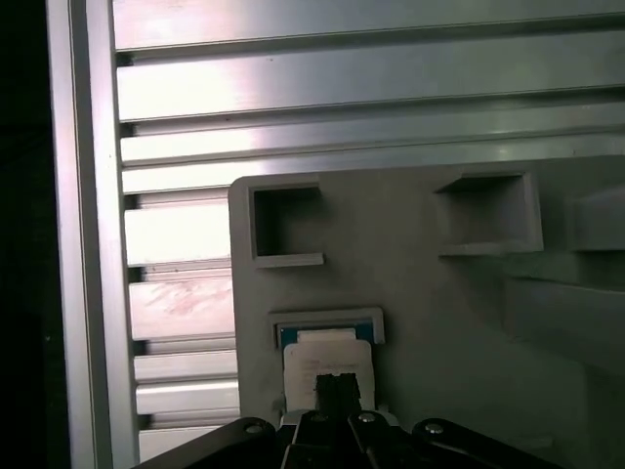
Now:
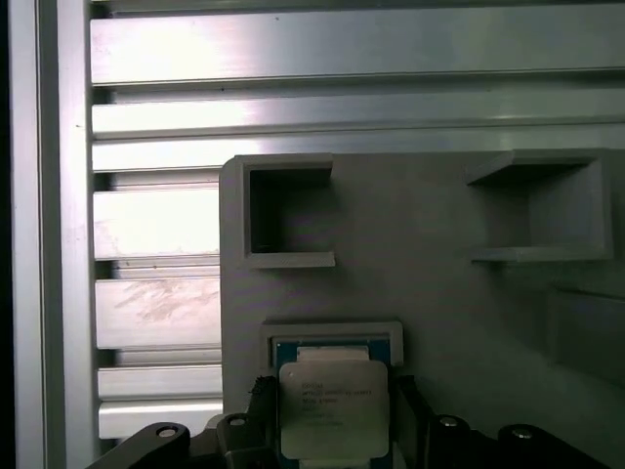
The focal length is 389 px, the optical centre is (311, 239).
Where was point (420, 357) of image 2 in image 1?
[400, 337]
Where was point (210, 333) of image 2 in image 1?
[225, 323]
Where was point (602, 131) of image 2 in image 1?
[547, 142]
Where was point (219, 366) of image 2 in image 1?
[233, 351]
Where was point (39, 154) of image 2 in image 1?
[78, 181]
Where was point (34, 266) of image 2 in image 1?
[78, 273]
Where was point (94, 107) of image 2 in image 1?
[122, 140]
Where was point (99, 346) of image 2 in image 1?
[134, 338]
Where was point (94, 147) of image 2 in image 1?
[123, 172]
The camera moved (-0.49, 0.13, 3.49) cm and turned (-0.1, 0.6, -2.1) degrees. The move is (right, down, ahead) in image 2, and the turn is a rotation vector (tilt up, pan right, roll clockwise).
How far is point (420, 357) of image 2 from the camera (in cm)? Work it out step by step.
Match in image 1: (400, 337)
Lens distortion: small
Corrected for the turn = (400, 337) rotated by (0.1, -0.6, 2.1) degrees = (392, 339)
Shift in x = 392 − 420 = -28 px
Pixels from centre = 392 − 311 = 81 px
Depth = (focal length × move right − pixels from centre × move ahead) ÷ shift = (389 × (-0.49) − 81 × 3.49) ÷ (-28) = (-190.61 − 282.69) ÷ (-28) = -473.3 ÷ (-28) = 16.9 cm
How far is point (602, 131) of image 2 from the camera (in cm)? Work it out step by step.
Match in image 1: (547, 142)
Lens distortion: small
Corrected for the turn = (547, 142) rotated by (0.1, -0.6, 2.1) degrees = (545, 150)
Shift in x = 545 − 602 = -57 px
Pixels from centre = 545 − 311 = 234 px
Depth = (focal length × move right − pixels from centre × move ahead) ÷ shift = (389 × (-0.49) − 234 × 3.49) ÷ (-57) = (-190.61 − 816.66) ÷ (-57) = -1007.27 ÷ (-57) = 17.7 cm
